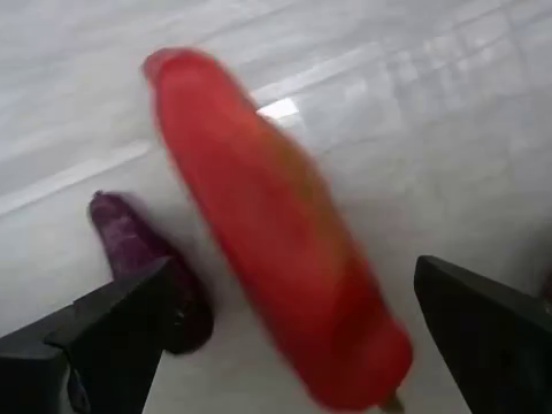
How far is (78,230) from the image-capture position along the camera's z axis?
0.439ft

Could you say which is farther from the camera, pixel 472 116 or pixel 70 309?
pixel 472 116

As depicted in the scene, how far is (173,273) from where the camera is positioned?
0.334ft

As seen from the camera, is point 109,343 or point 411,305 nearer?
point 109,343

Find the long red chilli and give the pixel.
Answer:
(269, 231)

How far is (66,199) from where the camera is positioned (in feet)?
0.435

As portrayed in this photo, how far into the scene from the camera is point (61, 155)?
0.431 feet

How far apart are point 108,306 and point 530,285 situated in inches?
6.16

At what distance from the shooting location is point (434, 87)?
0.143 meters

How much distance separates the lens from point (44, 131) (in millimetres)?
130

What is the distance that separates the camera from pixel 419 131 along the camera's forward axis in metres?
0.143

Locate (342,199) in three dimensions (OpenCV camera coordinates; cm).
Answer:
(2.5, -0.3, 14.2)

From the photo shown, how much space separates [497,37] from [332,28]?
0.208 feet

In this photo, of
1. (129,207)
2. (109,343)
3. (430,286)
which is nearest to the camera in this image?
(109,343)

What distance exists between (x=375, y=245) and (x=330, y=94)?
0.194ft

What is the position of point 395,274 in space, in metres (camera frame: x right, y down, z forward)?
(0.046, 0.026, 0.145)

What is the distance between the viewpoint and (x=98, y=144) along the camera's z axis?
132mm

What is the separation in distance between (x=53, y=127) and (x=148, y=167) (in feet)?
0.121
